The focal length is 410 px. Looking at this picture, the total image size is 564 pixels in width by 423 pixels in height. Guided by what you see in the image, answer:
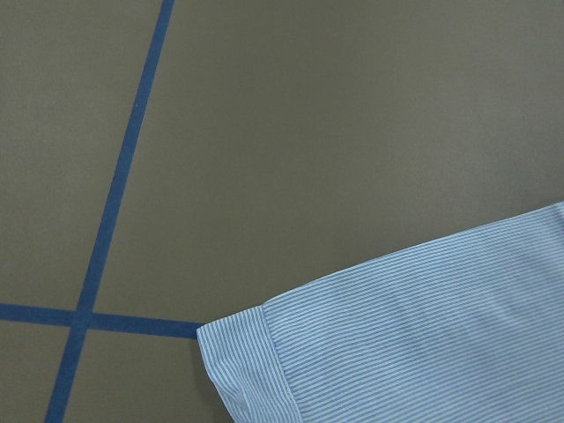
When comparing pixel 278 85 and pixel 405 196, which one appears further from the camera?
pixel 278 85

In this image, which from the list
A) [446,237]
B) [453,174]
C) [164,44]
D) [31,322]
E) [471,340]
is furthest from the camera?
[164,44]

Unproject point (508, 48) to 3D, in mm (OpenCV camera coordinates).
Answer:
(214, -157, 387)

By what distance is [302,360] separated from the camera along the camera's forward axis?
249mm

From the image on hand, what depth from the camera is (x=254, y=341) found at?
25.1 cm

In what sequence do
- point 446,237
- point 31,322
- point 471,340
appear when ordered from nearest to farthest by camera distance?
point 31,322
point 471,340
point 446,237

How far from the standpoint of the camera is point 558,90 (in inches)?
14.69

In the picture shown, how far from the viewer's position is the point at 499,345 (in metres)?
0.270

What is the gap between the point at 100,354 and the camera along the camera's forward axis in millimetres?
244

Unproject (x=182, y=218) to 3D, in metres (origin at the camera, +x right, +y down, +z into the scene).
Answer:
(-0.069, 0.003, 0.284)

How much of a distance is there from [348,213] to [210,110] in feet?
0.442

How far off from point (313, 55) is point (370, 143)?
9.8 cm

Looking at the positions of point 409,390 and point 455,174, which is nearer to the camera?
point 409,390

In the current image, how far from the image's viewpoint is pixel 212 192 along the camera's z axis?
29.5 centimetres

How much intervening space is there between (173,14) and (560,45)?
369mm

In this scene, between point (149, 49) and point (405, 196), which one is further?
point (149, 49)

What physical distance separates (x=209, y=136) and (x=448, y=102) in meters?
0.205

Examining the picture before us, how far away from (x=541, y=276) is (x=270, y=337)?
20.1 cm

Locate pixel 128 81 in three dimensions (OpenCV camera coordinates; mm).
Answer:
(-122, -105, 325)

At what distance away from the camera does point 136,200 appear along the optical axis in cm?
28.6

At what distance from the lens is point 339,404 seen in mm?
241

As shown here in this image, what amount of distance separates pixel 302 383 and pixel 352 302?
0.061 metres

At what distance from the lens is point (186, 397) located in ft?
0.785
